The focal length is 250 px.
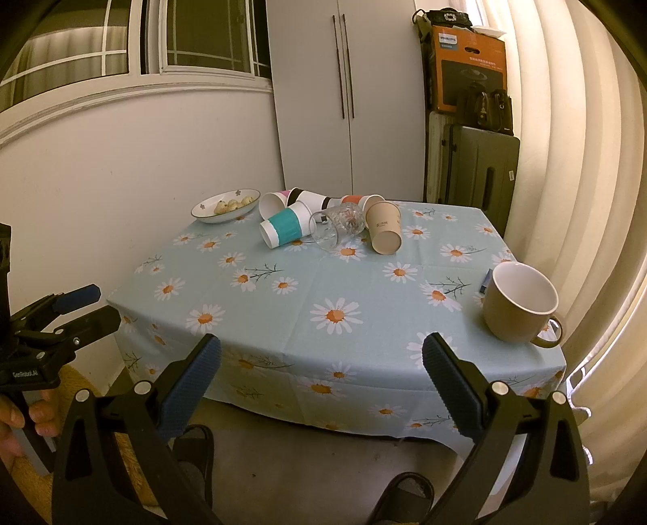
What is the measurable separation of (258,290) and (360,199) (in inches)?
10.46

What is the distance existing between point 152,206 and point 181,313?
25.41 inches

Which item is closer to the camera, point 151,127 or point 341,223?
point 341,223

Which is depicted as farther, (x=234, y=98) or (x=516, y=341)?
(x=234, y=98)

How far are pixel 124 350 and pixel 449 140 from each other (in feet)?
4.969

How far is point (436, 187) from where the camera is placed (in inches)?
52.55

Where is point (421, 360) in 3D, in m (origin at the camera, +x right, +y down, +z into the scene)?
(0.112, 0.101, 0.246)

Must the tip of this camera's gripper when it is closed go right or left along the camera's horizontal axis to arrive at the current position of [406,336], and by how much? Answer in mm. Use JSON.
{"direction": "right", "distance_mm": 101}

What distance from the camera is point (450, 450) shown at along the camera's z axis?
436mm

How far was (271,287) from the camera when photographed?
0.375m

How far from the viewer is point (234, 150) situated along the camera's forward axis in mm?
1190

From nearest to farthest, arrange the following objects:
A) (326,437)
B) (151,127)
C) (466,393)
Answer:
(466,393) < (326,437) < (151,127)

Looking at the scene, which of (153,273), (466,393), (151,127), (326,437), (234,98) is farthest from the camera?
(234,98)

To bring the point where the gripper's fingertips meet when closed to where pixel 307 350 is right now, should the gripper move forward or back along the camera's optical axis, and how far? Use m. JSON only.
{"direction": "forward", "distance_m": 0.145}

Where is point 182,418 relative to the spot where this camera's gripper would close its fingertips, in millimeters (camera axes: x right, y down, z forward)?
(-50, 17, -63)

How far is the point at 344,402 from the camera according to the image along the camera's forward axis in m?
0.302

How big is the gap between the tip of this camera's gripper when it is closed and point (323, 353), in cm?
15.2

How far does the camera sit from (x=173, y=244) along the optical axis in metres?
0.545

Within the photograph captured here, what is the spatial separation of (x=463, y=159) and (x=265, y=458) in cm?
135.8

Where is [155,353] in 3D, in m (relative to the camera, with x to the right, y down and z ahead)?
(-0.317, 0.163, 0.377)

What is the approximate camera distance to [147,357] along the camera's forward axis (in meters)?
0.387

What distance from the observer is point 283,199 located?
53.7 centimetres

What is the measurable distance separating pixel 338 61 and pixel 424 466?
196.7 centimetres

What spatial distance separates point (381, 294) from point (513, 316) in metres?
0.184

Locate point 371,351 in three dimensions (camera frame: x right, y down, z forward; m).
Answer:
(0.057, 0.093, 0.265)

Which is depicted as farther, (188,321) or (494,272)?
(188,321)

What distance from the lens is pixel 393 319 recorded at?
302 millimetres
